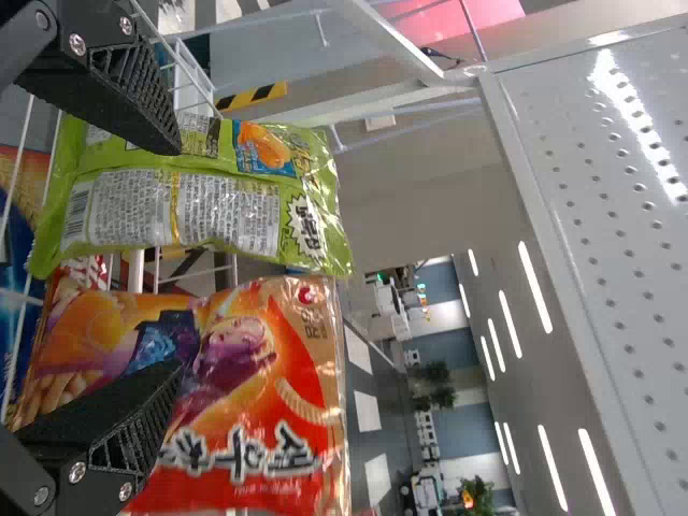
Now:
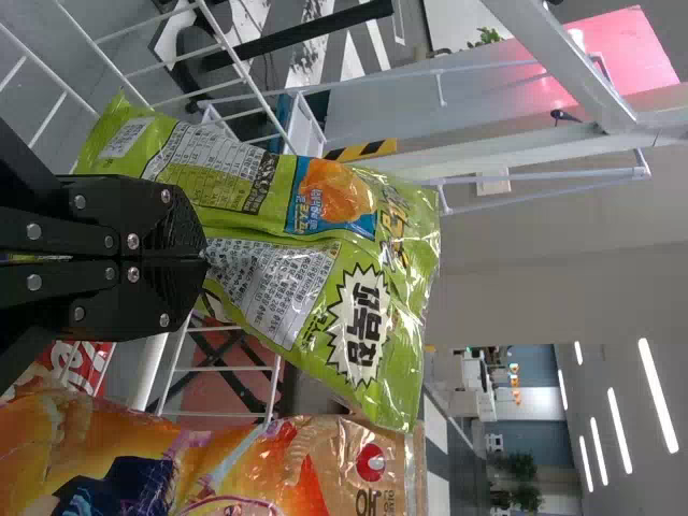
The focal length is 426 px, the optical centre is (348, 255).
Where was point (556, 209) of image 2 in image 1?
[434, 137]
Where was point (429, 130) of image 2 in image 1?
[316, 72]
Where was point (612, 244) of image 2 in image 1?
[480, 163]
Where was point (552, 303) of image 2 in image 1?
[440, 220]
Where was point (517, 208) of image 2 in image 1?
[402, 139]
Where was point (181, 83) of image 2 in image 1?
hidden
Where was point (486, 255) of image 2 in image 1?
[380, 185]
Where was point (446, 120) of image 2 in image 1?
[331, 61]
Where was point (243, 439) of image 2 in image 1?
[230, 293]
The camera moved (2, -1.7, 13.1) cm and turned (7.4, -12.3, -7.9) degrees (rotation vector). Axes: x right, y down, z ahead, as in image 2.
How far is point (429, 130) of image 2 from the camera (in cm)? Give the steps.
Same point in image 1: (316, 72)
Lens distortion: small
Without the rotation = (316, 72) rotated by (-7.4, 12.3, 7.9) degrees = (428, 136)
Shift in y = 136 − 130 = 6 px, too small to triangulate
Depth by eye ≈ 175.1 cm
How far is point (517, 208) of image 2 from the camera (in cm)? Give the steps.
Same point in image 1: (402, 139)
Lens distortion: small
Without the rotation = (402, 139) rotated by (-7.4, 12.3, 7.9) degrees = (509, 207)
Shift in x = 509 − 517 = -8 px, too small to triangulate
Depth by eye ≈ 137.5 cm
